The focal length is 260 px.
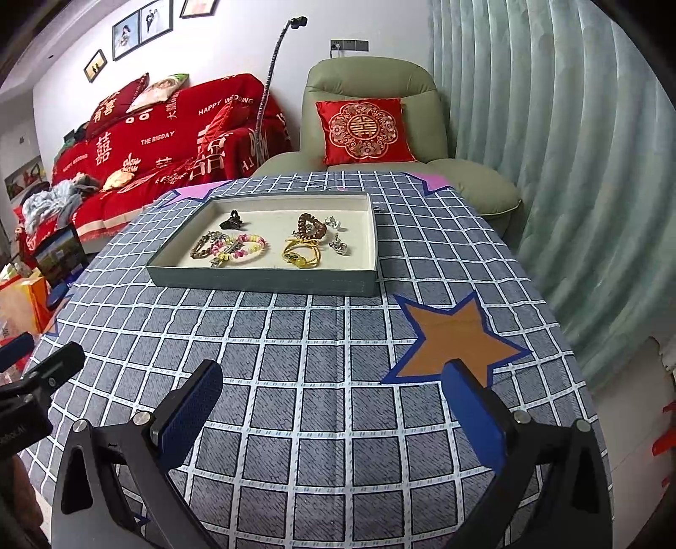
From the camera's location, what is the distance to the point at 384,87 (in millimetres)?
1033

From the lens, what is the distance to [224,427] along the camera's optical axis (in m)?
0.171

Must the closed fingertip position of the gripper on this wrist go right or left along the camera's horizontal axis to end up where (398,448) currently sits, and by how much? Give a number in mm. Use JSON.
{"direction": "right", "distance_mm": 47}

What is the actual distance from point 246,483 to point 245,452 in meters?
0.025

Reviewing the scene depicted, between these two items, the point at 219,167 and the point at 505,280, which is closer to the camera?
the point at 505,280

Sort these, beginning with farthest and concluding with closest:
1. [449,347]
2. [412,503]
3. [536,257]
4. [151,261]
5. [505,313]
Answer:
1. [536,257]
2. [151,261]
3. [505,313]
4. [449,347]
5. [412,503]

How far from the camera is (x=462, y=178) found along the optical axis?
31.19 inches

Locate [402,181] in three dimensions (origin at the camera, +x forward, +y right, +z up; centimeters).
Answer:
(54.8, 16.5, 24.7)

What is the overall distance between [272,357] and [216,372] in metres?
0.125

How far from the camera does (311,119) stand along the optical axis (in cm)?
111.3

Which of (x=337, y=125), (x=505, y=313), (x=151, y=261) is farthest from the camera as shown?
(x=337, y=125)

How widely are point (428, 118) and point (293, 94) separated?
915 millimetres

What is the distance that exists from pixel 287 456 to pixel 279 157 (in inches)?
39.66

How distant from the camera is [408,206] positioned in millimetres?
447

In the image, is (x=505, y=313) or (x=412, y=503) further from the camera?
(x=505, y=313)

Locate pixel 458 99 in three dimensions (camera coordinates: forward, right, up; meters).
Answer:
(0.997, 0.686, 1.017)

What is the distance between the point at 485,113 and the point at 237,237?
1.212 metres

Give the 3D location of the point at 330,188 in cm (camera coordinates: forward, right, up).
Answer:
(50.8, -0.1, 20.7)

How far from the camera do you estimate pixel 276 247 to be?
34.5 cm

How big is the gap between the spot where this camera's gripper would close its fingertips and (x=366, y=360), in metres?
0.097

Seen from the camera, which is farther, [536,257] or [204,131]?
[204,131]

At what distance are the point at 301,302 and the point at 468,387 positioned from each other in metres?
0.209

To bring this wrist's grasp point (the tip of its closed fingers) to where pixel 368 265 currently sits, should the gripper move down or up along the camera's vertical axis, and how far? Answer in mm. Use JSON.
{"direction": "up", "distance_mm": 65}

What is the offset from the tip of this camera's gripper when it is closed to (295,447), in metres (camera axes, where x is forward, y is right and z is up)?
(0.033, -0.027, -0.079)

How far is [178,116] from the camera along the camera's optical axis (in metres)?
1.229

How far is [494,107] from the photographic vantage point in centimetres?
73.9

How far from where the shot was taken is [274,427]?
0.574ft
